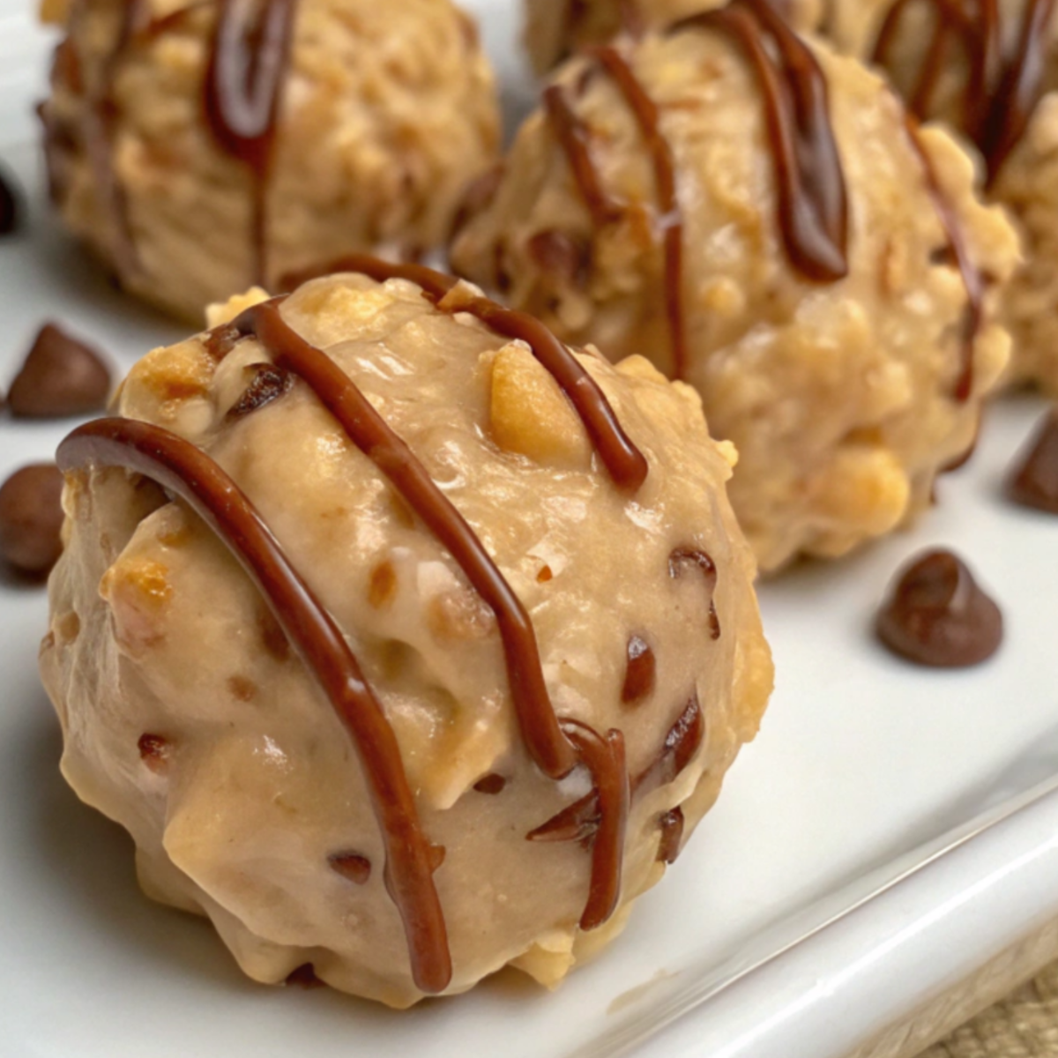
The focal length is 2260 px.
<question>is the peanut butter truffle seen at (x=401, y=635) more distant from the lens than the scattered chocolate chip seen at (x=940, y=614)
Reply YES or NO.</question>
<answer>NO</answer>
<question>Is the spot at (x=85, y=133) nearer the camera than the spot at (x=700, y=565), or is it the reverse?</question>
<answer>spot at (x=700, y=565)</answer>
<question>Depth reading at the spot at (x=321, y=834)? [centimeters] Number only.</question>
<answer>11.3</answer>
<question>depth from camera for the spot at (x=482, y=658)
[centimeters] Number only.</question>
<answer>11.2</answer>
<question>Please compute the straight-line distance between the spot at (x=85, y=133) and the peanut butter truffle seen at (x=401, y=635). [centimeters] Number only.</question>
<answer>8.0</answer>
